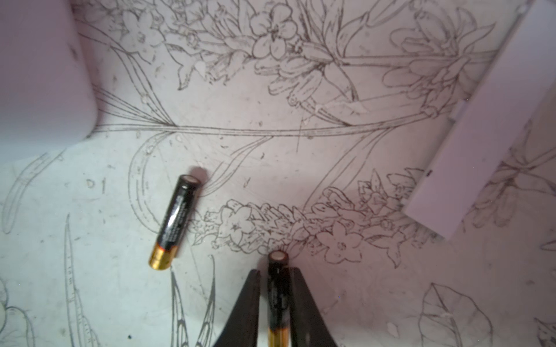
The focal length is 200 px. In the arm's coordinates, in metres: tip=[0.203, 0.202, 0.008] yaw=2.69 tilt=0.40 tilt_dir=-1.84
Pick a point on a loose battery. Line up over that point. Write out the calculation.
Loose battery: pixel (176, 222)
Where the gripper would land: (274, 281)
Gap right in the picture ≈ -0.045 m
Gap up in the picture ≈ 0.028 m
Picture right, in the arm's axes = (cos(yaw), sin(yaw)) = (cos(2.69), sin(2.69)) = (-0.900, 0.436)
Picture up, in the arm's axes = (-sin(yaw), cos(yaw)) = (-0.436, -0.900)
Move = gap right × picture right + gap up × picture up = -0.045 × (-0.900, 0.436) + 0.028 × (-0.436, -0.900) = (0.028, -0.045) m
New position = tip + move = (0.203, 0.202) + (0.028, -0.045) = (0.231, 0.157) m
Length of the move = √(0.028² + (-0.045)²) = 0.053 m
Lined up already (within 0.02 m)? 0.053 ≥ 0.02, so no
